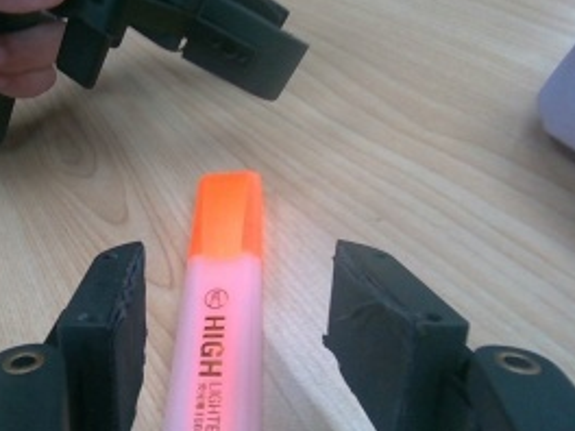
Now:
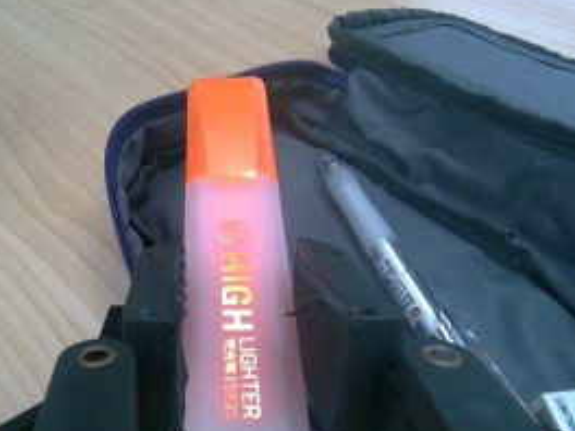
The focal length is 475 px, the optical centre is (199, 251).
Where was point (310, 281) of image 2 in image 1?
on the gripper
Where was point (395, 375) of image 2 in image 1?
on the gripper
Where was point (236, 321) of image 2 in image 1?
moved
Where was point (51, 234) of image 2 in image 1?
[437, 150]
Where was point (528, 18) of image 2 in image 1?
out of view
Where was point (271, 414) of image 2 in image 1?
moved
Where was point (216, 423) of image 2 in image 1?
moved
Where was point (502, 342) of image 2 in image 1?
out of view
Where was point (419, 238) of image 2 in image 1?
out of view
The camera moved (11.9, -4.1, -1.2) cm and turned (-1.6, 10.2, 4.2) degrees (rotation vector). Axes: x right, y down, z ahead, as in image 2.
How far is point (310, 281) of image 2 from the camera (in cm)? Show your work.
In image 1: it moves with the camera, so can't triangulate
Estimated depth ≈ 8.5 cm
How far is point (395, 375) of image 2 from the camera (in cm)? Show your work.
In image 1: it moves with the camera, so can't triangulate
Estimated depth ≈ 7.1 cm
